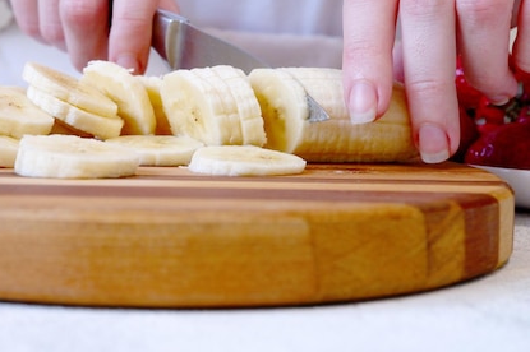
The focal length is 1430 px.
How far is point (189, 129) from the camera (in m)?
0.484
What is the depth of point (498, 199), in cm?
40.5
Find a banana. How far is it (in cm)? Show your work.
Position in the image: (331, 130)
Edges: (253, 89), (416, 152)
Size in pixels = √((416 - 253)² + (152 - 89)²) = 175 px
Actual size ≈ 5.8 cm
Depth = focal length × actual size / size in pixels = 1430 × 5.8 / 175 = 47.4 cm
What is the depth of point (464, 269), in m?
0.390
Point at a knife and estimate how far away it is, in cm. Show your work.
Position in the image: (207, 51)
Edges: (152, 24), (328, 115)
Size in pixels = √((328 - 152)² + (115 - 24)²) = 198 px
Actual size ≈ 7.4 cm
Depth = focal length × actual size / size in pixels = 1430 × 7.4 / 198 = 53.4 cm
